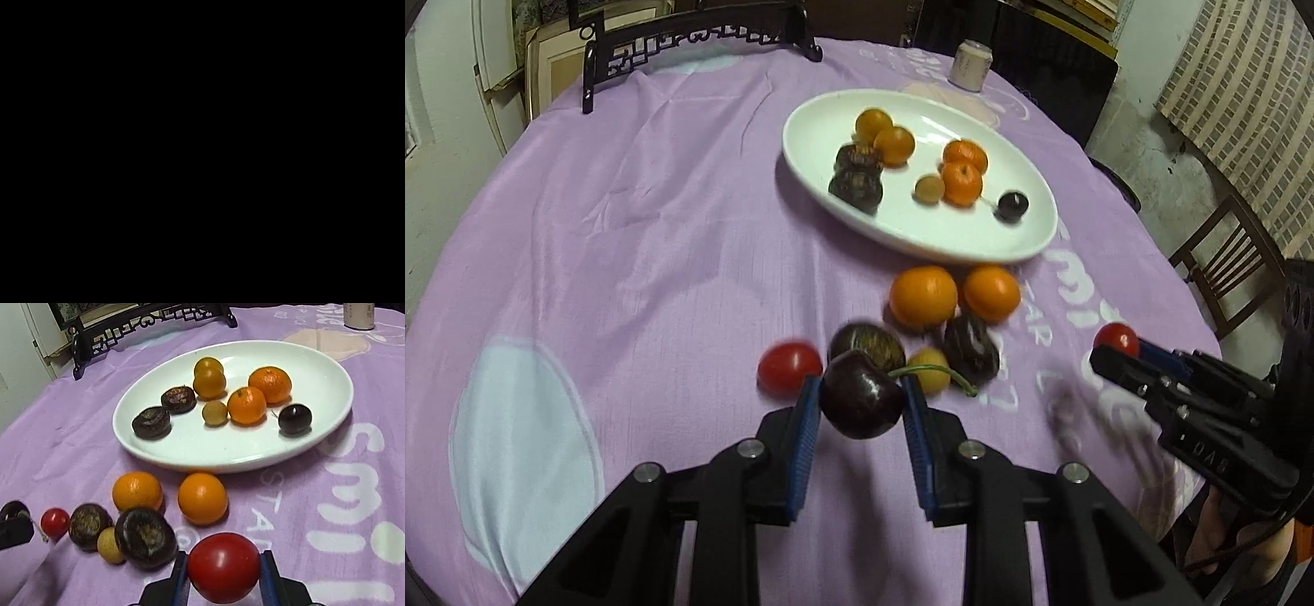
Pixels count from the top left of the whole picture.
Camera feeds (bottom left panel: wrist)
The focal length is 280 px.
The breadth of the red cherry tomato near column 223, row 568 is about 3 cm.
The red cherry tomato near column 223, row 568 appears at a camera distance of 10 cm.
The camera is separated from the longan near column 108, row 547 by 18 cm.
